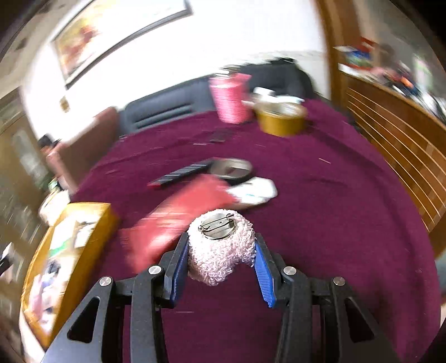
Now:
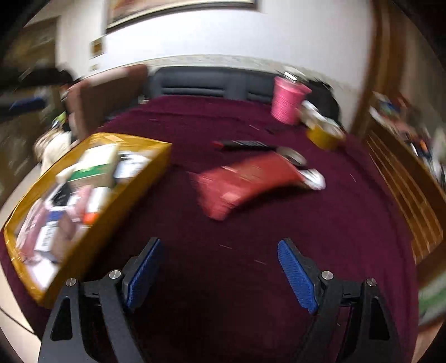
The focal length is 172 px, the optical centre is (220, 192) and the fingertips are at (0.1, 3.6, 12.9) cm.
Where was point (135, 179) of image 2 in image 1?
[84, 249]
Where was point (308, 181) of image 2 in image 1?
[246, 198]
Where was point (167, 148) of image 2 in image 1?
[107, 209]
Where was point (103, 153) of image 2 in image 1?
[67, 227]
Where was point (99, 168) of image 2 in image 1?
[65, 243]
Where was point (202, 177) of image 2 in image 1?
[132, 232]
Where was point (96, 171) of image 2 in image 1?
[64, 247]
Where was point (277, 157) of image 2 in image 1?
[204, 181]
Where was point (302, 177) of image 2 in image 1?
[236, 196]
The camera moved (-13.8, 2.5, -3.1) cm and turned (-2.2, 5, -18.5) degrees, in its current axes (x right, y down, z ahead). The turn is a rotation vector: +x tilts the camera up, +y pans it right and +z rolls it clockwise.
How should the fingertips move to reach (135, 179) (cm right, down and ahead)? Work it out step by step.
Match in image 1: (84, 249)
Lens distortion: too large to triangulate
Depth by eye ≈ 21.6 cm
Right of the camera ≈ -11.8 cm
Down from the camera ≈ -1.8 cm
From the fingertips = (right, down, depth) − fingertips = (-11.8, -1.8, 21.6) − (0.1, 3.6, 12.9) = (-11.9, -5.4, 8.7) cm
Between the fingers? no
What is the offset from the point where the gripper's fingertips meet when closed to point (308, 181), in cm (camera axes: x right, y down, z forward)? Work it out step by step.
Match in image 1: (246, 198)
Lens distortion: too large to triangulate
Depth by eye ≈ 26.5 cm
Right of the camera ≈ 15.0 cm
Down from the camera ≈ -1.9 cm
From the fingertips = (right, down, depth) − fingertips = (15.0, -1.9, 26.5) − (0.1, 3.6, 12.9) = (14.9, -5.5, 13.6) cm
Between the fingers? no
